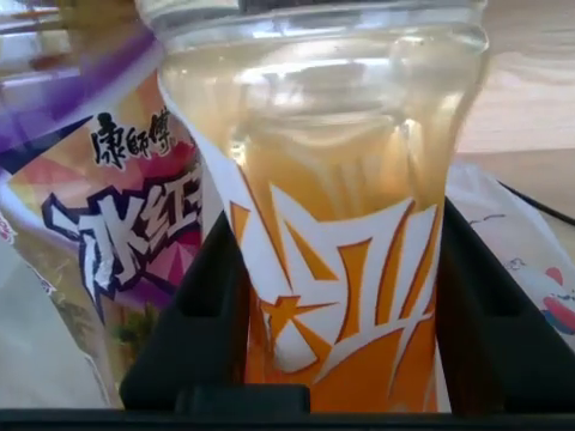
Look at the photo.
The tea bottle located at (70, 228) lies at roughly 9.3 cm from the camera.
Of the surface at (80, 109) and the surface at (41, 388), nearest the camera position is the surface at (80, 109).
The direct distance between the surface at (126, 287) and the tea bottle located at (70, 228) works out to 2.1 cm.
